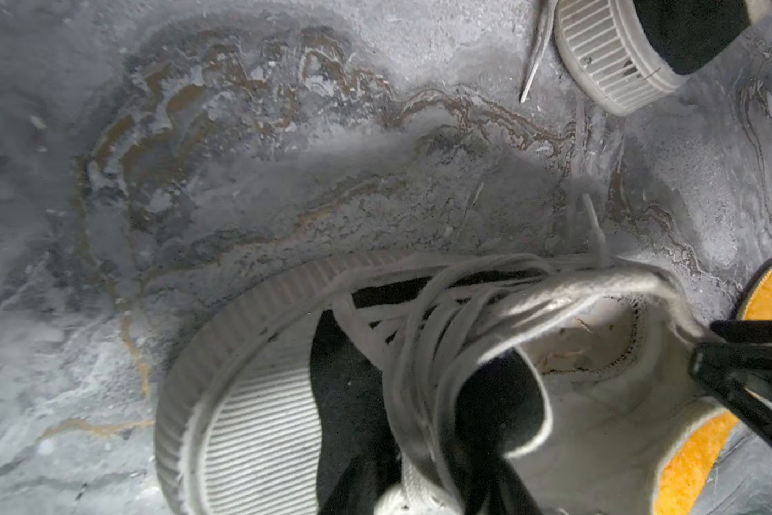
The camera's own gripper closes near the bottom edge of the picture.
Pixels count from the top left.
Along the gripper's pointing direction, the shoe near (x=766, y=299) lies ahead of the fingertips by 21.1 cm.
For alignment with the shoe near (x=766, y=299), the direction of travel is right.
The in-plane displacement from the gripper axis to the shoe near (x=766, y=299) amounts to 29.0 cm to the right and 7.6 cm down.
